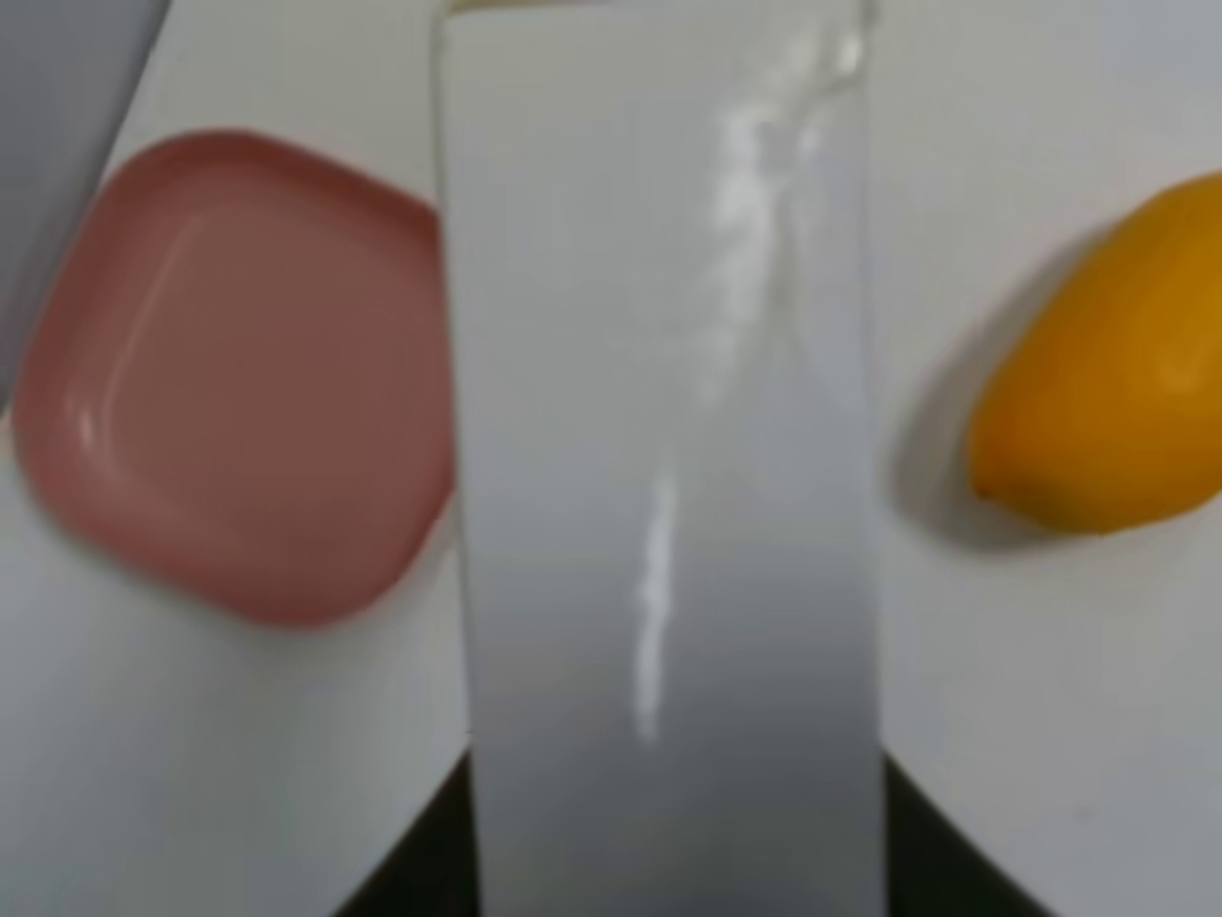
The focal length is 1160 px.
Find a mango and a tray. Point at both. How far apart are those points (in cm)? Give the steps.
Mango: at (1106, 381), depth: about 27.2 cm
Tray: at (230, 381), depth: about 34.5 cm
Difference in the image plane: about 22.7 cm
Depth difference = 34.5 - 27.2 = 7.3 cm
Straight-line distance = sqrt(difference in the image plane^2 + depth difference^2) = sqrt(22.7^2 + 7.3^2) = 23.8 cm
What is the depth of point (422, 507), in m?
0.333
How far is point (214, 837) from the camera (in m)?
0.327
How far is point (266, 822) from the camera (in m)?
0.327
